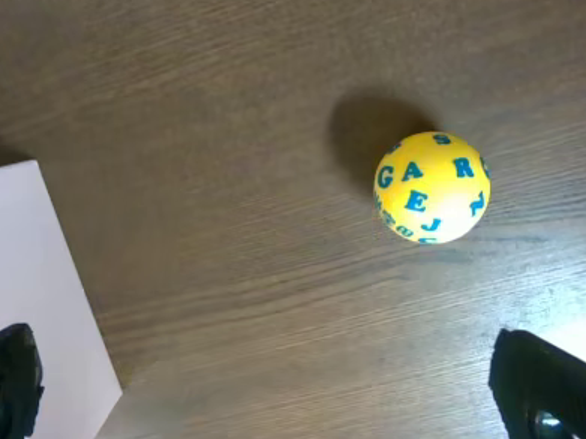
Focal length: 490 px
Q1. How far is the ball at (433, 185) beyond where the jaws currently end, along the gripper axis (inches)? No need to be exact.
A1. 6 inches.

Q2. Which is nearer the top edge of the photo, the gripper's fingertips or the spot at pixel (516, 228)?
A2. The spot at pixel (516, 228).

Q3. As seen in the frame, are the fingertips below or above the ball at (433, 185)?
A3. Below.

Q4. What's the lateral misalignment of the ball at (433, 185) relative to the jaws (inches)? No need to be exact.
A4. 3 inches right.

